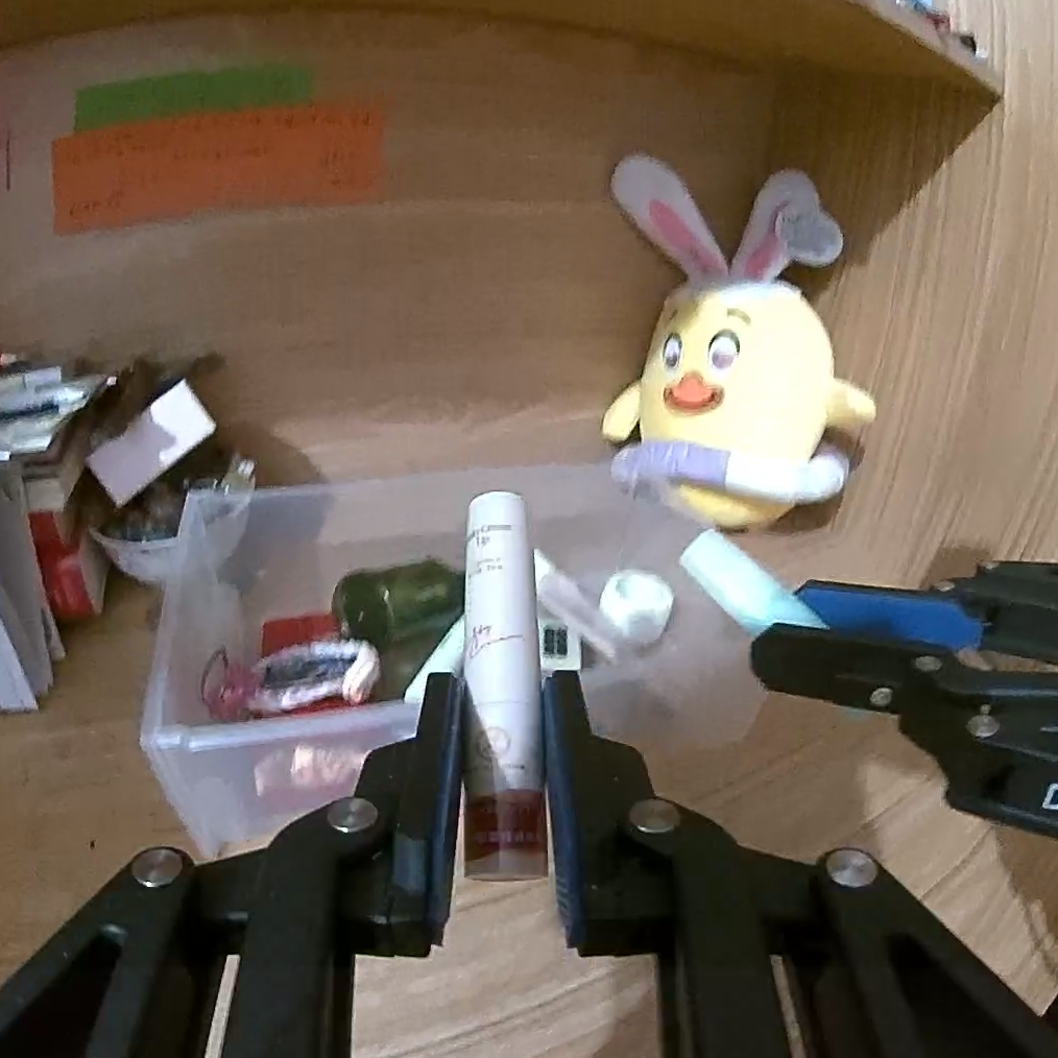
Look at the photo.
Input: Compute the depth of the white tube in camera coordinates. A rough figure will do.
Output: 12 cm
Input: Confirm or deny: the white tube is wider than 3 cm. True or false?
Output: False
